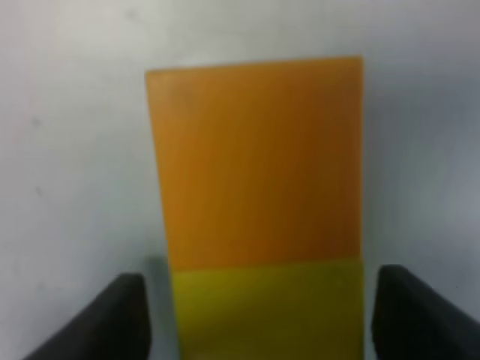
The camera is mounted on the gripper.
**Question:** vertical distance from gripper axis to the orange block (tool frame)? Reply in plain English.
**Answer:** Shift 44 mm up to line up.

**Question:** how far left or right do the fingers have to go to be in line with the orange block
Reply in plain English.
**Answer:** I'd say 1 mm right.

